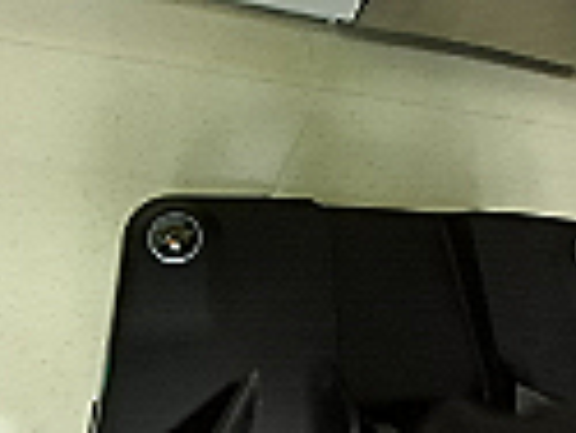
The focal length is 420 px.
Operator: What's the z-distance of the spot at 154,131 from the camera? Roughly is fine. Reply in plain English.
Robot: Maybe 781mm.
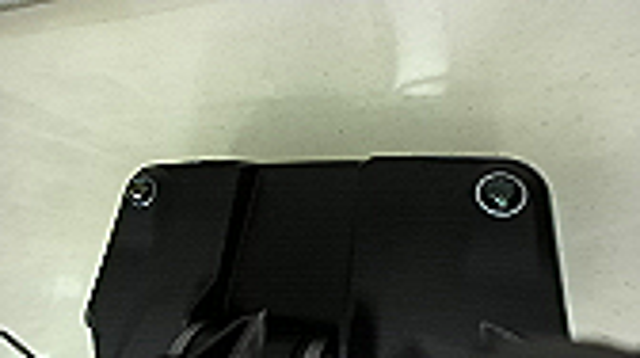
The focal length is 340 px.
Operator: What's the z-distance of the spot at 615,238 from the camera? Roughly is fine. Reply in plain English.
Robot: Maybe 599mm.
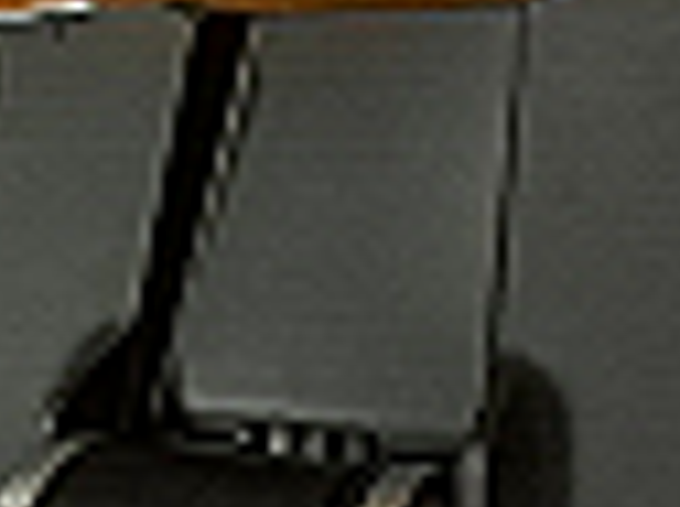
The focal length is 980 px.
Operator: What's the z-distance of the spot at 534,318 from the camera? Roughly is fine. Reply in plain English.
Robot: Maybe 431mm.
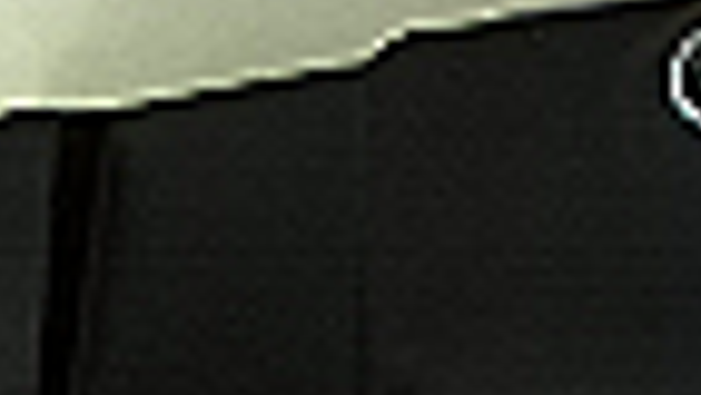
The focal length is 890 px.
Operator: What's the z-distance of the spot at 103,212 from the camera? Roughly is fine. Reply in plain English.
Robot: Maybe 541mm.
